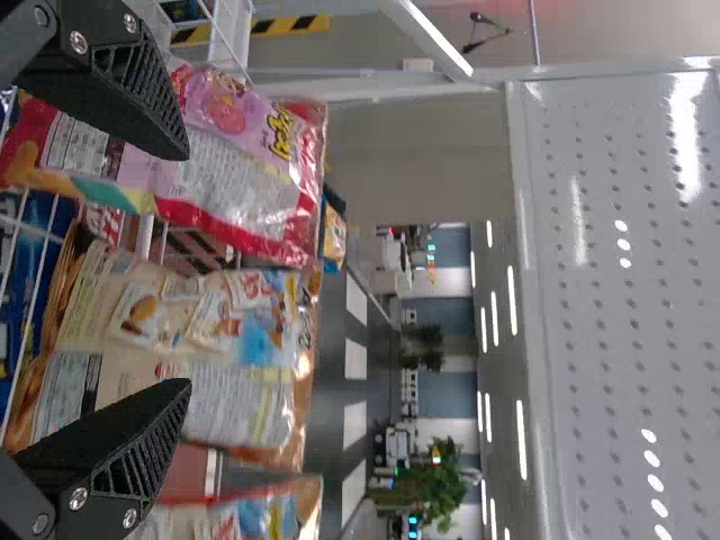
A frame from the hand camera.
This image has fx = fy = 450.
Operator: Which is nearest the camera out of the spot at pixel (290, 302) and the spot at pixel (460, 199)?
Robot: That's the spot at pixel (290, 302).
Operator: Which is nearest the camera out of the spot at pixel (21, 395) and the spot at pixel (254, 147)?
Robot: That's the spot at pixel (21, 395).
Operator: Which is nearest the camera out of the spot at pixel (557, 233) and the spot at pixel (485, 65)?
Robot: That's the spot at pixel (557, 233).
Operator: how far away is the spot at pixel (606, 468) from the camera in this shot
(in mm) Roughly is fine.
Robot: Close to 313mm.
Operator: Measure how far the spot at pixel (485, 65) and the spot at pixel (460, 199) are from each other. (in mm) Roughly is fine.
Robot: Somewhere around 576mm.
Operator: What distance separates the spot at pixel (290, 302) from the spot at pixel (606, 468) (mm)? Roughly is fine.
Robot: Around 260mm.
